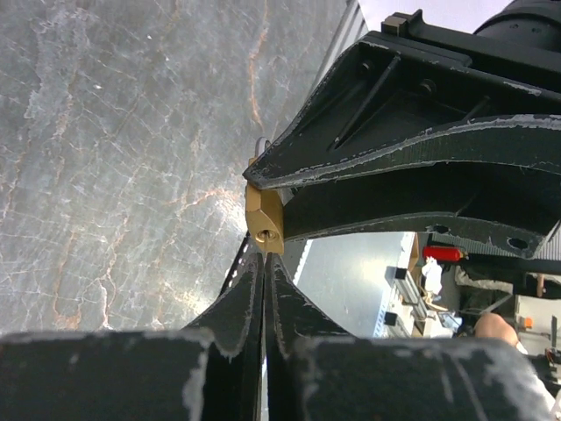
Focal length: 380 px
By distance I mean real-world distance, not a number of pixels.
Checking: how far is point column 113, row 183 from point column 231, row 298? 247 mm
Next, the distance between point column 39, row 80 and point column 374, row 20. 637 mm
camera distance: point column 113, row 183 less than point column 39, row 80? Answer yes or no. No
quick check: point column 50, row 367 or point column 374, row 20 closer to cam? Point column 50, row 367
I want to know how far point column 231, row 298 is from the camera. 96 mm
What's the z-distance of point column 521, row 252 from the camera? 169 mm
